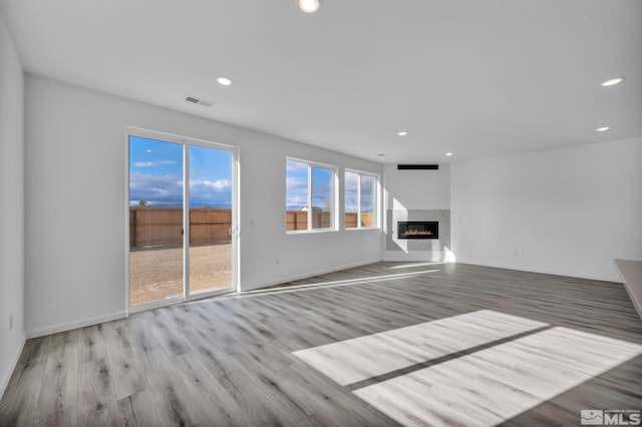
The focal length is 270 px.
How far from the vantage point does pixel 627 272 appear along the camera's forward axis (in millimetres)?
3254

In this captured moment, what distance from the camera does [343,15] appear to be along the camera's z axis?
1912mm

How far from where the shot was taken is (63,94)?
2.96 metres

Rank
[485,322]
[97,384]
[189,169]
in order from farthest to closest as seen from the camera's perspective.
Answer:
[189,169] > [485,322] > [97,384]

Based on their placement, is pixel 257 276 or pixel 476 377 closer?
pixel 476 377

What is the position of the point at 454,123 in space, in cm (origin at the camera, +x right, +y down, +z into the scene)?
(210, -141, 425)

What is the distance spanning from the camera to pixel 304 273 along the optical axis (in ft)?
18.2

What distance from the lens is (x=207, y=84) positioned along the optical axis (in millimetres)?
2984

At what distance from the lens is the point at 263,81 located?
114 inches

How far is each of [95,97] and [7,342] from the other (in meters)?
2.59

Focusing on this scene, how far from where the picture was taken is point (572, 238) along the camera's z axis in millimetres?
5648

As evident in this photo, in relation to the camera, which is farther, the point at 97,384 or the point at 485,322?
the point at 485,322

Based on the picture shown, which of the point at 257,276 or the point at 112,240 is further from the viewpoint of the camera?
the point at 257,276

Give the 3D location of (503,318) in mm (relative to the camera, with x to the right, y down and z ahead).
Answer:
(2266, 1305, 3365)

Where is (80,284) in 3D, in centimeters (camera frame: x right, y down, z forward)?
(-271, 80, 304)

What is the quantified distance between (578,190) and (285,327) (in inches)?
255

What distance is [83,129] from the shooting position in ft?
10.1

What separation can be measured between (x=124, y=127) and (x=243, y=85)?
5.45ft

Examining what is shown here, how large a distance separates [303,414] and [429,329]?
1872mm

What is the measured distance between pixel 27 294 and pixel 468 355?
14.3ft

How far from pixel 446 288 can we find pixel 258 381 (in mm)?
3825

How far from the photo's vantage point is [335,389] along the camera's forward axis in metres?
1.98

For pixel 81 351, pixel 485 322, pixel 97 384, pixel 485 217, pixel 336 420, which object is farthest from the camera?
pixel 485 217
